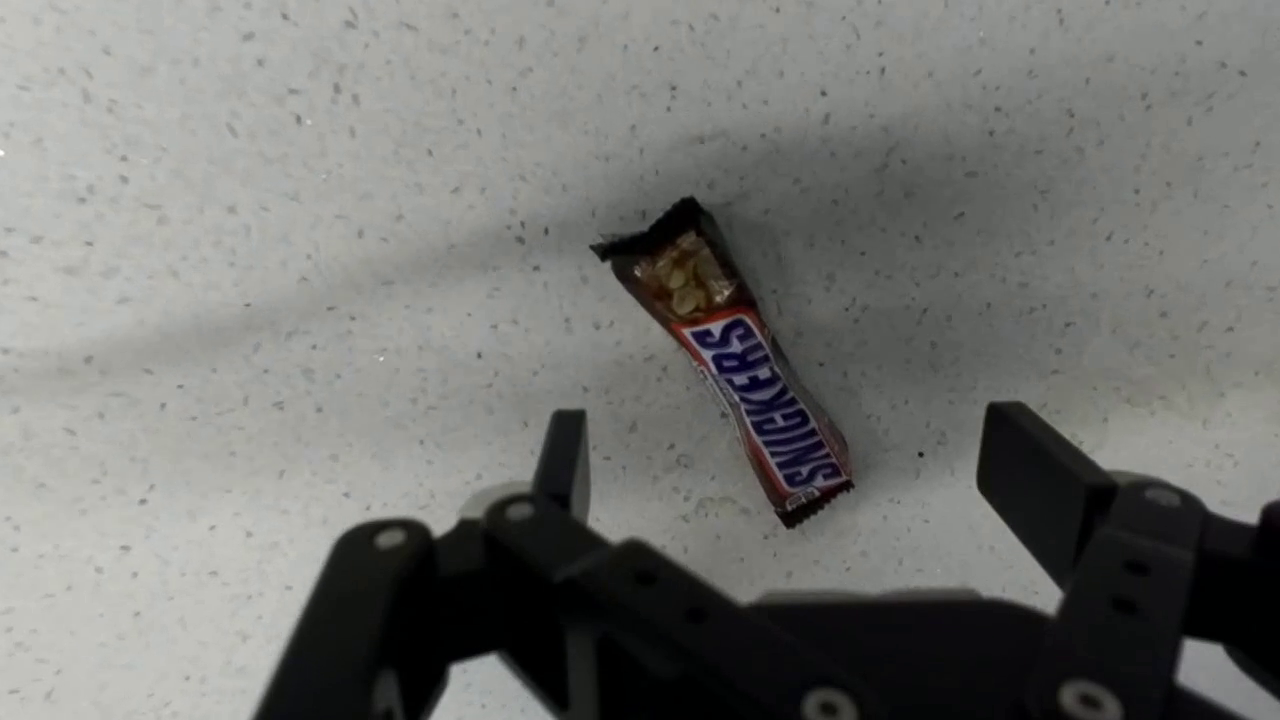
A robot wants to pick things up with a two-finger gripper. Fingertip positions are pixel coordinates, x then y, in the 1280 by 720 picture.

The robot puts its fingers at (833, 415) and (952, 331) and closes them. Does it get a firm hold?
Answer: No

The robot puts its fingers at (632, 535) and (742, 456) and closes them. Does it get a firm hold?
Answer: No

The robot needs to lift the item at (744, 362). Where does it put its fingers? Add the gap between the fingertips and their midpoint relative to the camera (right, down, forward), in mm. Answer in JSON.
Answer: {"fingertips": [[676, 397], [798, 320]], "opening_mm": 47, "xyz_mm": [30, 2, 241]}

